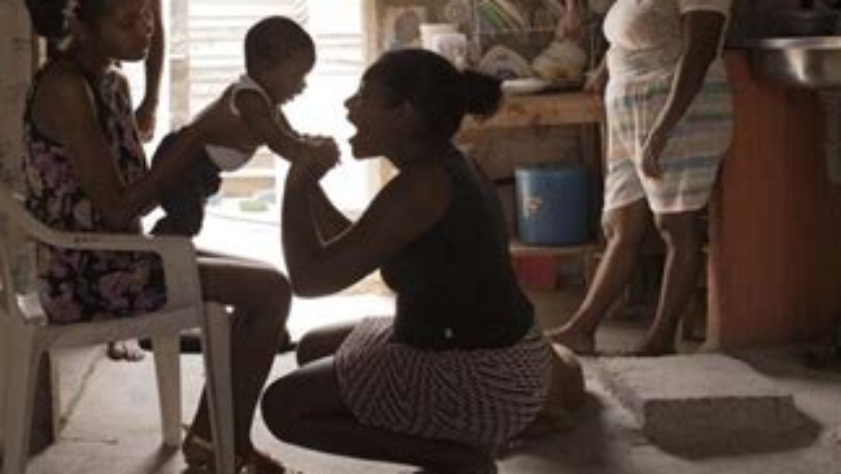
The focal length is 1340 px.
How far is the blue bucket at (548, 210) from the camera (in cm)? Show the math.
Edges: (553, 164), (553, 246)
Physical span ≈ 31.4 cm
Span in pixels = 246 - 164 = 82 px
Depth = focal length · physical span / span in pixels = 1340 · 31.4 / 82 = 513.1 cm
